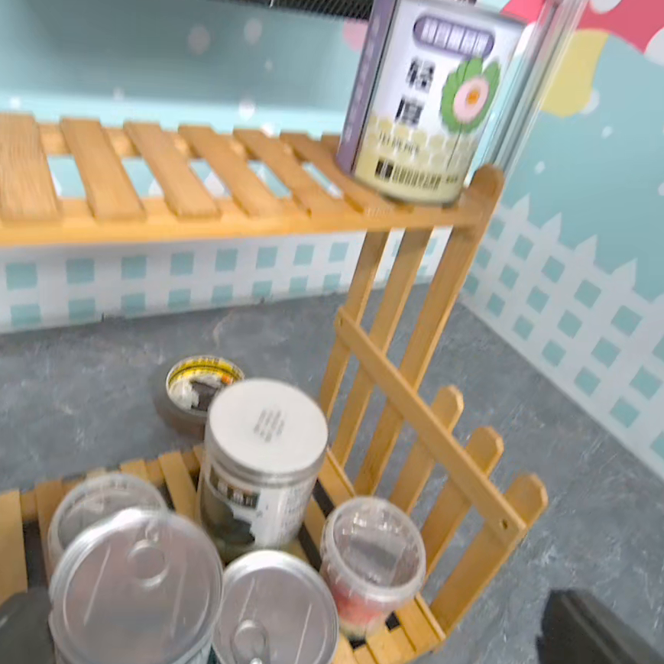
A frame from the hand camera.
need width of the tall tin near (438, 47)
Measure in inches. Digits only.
2.6
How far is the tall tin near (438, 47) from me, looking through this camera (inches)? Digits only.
9.0
